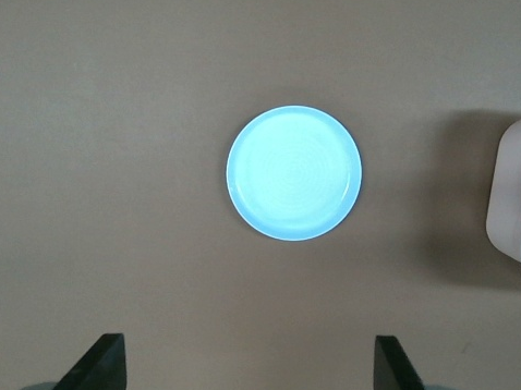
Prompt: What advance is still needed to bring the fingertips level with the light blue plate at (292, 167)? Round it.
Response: 44 centimeters more.

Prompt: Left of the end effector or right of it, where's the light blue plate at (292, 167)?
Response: Confirmed: right.

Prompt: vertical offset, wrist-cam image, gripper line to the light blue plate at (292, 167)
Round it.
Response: About 7 centimeters up.

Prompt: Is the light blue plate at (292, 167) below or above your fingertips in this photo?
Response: The light blue plate at (292, 167) appears above the fingertips in the photo.

